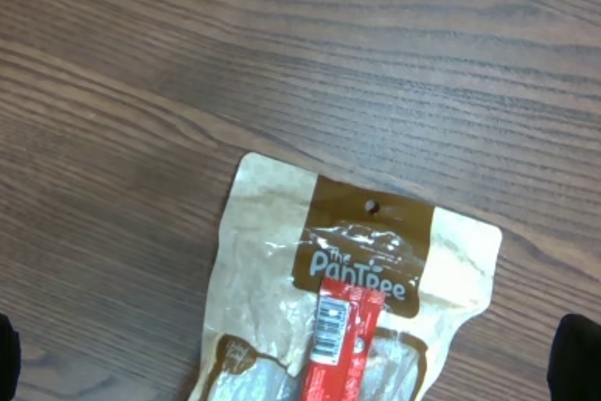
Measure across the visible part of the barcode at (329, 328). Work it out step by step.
True size: about 3.2 cm
Edge pixels: (325, 362), (334, 299)
Size in the image = sqrt((334 - 325)^2 + (362 - 299)^2) = 64 px
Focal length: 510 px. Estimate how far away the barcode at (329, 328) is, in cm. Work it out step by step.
Distance from the camera = focal length * true size / size in the image = 510 * 3.2 / 64 = 25.5 cm
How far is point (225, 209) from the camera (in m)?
0.280
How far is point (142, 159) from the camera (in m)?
0.288
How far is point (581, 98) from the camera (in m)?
0.287
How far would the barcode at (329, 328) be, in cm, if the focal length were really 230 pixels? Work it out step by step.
Distance from the camera = focal length * true size / size in the image = 230 * 3.2 / 64 = 11.5 cm
